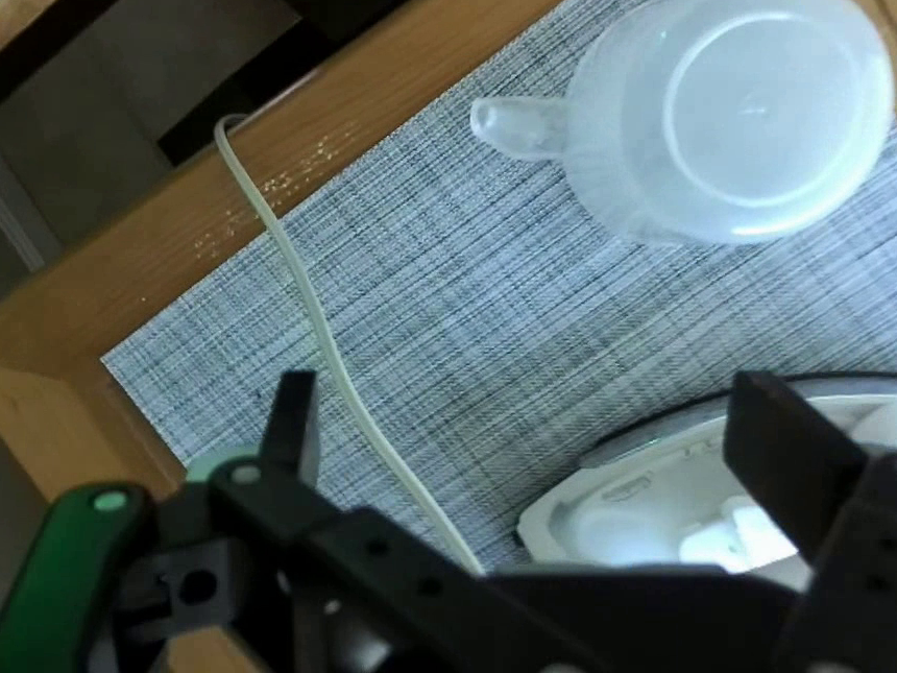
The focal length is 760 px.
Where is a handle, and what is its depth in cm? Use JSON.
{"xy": [519, 127], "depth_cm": 41.6}
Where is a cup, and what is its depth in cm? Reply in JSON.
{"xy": [764, 109], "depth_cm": 30.3}
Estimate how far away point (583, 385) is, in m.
0.44
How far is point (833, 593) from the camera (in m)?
0.08
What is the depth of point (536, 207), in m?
0.42
